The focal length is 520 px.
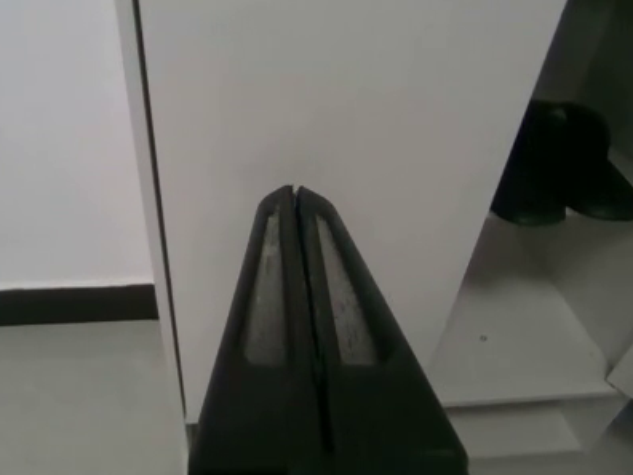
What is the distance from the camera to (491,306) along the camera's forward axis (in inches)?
28.39

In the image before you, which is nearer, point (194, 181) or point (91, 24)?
point (194, 181)

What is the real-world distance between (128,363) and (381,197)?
535mm

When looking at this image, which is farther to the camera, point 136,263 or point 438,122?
point 136,263

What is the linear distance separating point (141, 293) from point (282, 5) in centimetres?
59.8

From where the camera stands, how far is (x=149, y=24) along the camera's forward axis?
260mm

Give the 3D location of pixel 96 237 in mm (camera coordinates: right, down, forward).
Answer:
(-313, 0, 710)

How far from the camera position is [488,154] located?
0.372m

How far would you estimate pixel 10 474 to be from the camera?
2.015 ft

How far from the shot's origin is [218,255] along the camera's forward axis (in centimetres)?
37.2

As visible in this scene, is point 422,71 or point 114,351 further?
point 114,351

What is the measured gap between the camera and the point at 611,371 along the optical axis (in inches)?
25.30

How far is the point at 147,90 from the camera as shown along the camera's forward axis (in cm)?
28.1

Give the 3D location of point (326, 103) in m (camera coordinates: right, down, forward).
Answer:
(0.005, -0.081, 0.317)

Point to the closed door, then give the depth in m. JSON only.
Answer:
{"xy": [350, 77], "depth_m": 0.310}

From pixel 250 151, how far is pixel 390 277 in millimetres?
169

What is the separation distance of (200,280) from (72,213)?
38.8cm

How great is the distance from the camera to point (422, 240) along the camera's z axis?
0.412 m
